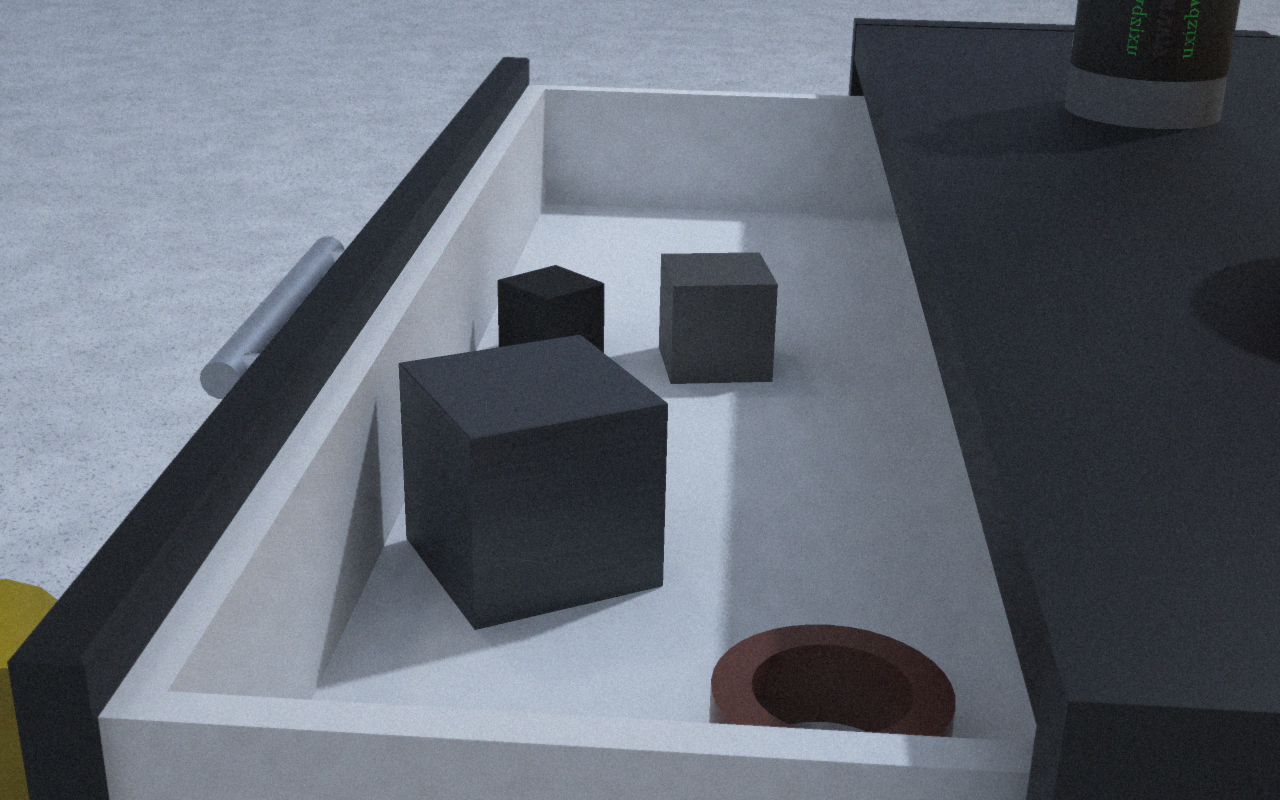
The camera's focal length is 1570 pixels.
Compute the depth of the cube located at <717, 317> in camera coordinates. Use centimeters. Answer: 49.5 centimetres.
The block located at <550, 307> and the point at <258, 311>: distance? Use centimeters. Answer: 9.6 centimetres.
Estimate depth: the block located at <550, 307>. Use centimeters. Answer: 50.3 centimetres.
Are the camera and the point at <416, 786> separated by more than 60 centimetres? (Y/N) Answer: N.
